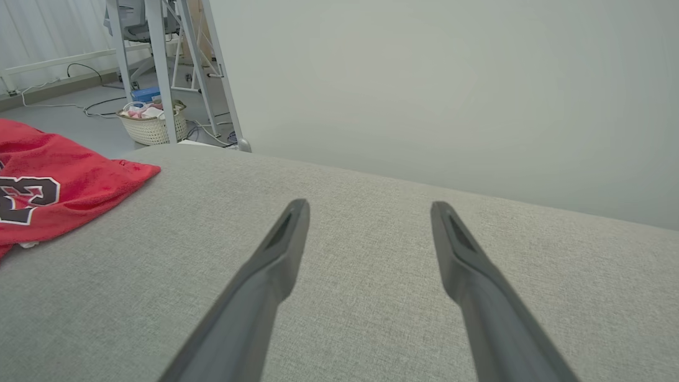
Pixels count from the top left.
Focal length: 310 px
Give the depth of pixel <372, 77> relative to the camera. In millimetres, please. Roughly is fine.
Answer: 607 millimetres
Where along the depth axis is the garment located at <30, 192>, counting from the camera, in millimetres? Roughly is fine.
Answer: 379 millimetres
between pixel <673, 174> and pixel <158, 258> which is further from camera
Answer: pixel <673, 174>
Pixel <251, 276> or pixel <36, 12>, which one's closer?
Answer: pixel <251, 276>
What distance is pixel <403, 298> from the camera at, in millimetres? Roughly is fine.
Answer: 274 millimetres
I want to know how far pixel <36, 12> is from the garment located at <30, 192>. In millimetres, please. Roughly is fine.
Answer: 3055 millimetres
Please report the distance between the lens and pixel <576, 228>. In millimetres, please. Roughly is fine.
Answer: 357 millimetres
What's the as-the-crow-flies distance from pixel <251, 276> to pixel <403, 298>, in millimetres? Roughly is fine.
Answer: 224 millimetres
